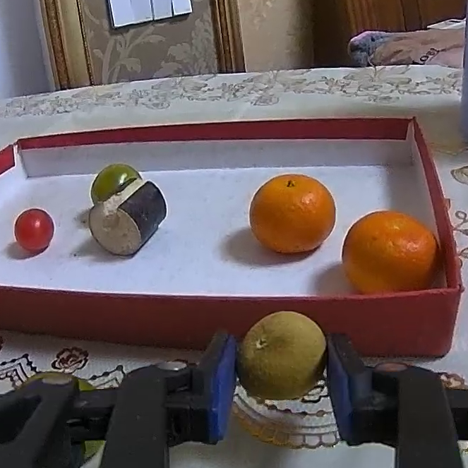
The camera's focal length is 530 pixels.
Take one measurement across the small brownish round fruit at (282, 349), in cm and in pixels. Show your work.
Real size: about 2.4 cm
Edge pixels: (282, 311), (282, 400)
Apparent size = 400 - 311 = 89 px
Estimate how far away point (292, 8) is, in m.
1.228
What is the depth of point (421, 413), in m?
0.080
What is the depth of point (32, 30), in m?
0.955
